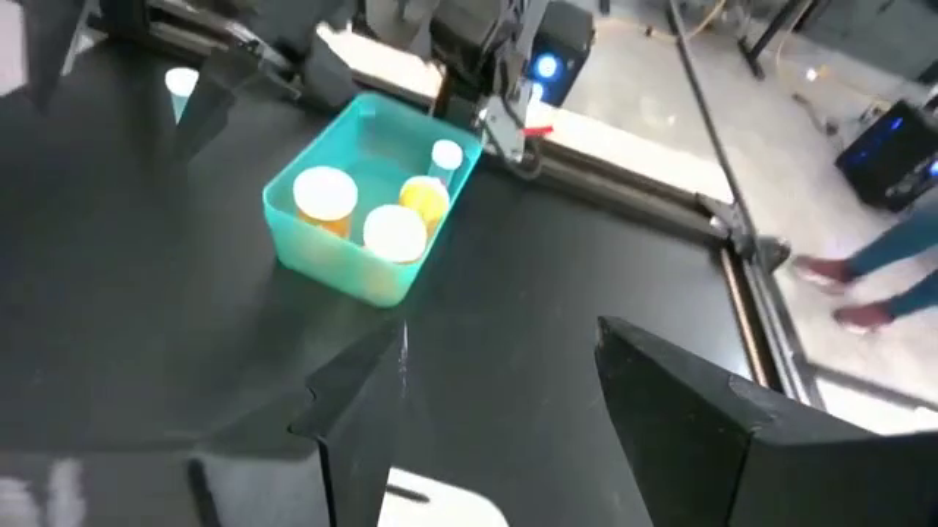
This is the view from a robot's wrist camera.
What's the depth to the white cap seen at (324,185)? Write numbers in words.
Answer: thirty-five centimetres
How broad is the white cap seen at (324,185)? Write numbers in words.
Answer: four centimetres
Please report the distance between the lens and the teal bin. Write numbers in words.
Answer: forty-seven centimetres
